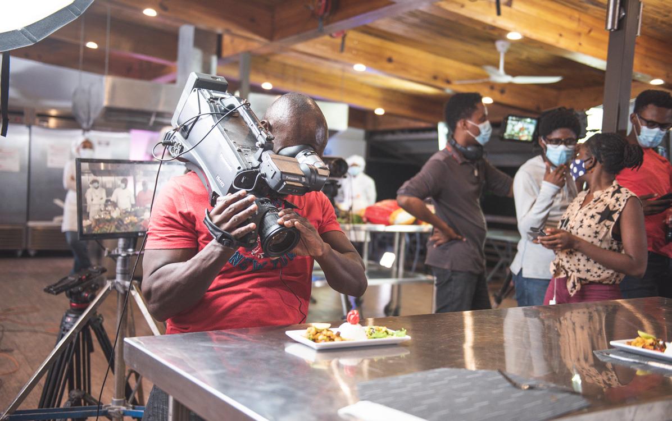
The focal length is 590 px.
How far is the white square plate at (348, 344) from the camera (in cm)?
118.9
